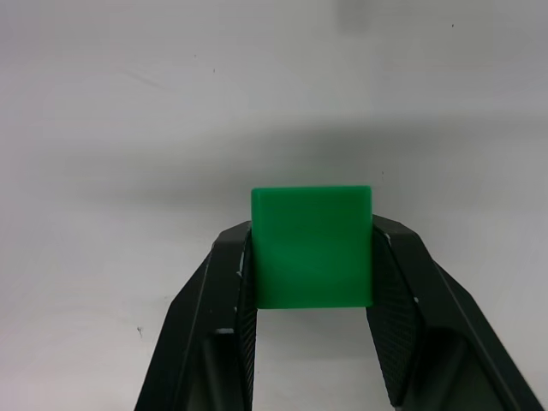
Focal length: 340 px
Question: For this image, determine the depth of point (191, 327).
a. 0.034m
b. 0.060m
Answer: b. 0.060m

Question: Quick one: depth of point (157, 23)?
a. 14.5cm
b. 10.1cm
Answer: b. 10.1cm

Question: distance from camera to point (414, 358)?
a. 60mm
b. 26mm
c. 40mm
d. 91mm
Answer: a. 60mm

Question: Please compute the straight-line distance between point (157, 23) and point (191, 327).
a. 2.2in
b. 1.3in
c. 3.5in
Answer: c. 3.5in

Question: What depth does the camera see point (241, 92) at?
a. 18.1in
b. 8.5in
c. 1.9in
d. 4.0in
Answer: d. 4.0in

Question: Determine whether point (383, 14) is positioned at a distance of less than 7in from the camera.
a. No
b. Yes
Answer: b. Yes

